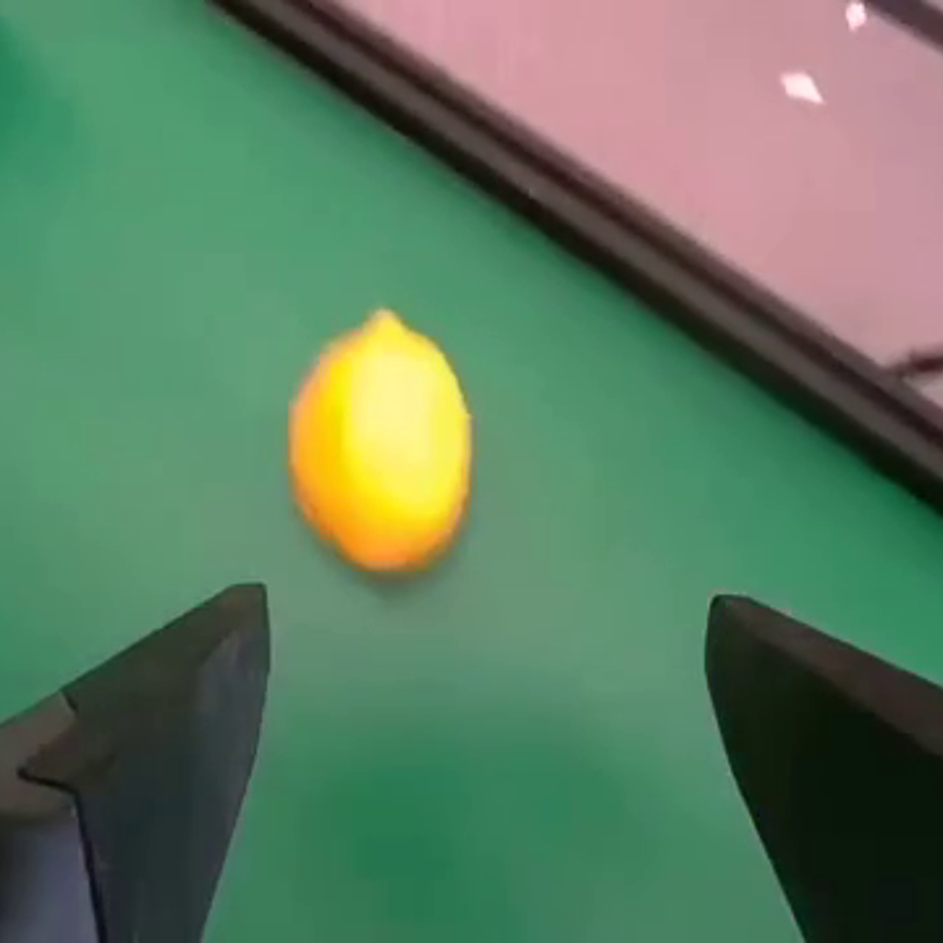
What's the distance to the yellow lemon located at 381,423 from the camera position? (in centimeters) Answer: 22.2 cm
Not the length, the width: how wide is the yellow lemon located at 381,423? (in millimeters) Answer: 48 mm
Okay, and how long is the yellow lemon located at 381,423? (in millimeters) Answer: 71 mm
